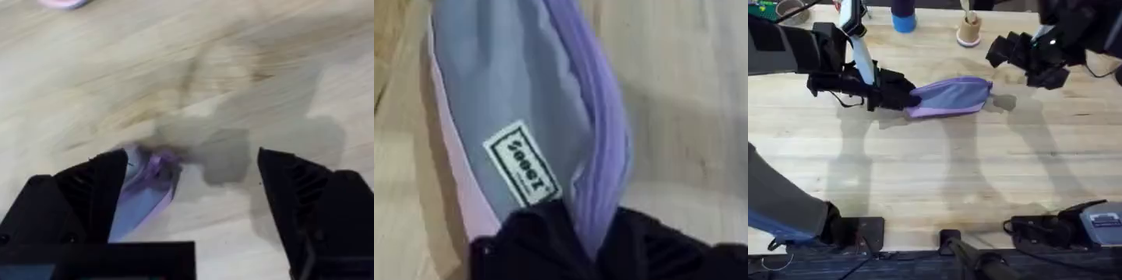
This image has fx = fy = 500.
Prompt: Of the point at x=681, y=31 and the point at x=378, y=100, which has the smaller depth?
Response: The point at x=378, y=100.

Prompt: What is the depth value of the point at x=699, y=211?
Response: 327 mm.

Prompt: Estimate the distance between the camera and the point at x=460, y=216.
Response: 261 mm.

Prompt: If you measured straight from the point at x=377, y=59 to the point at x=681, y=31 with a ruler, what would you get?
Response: 241 mm.

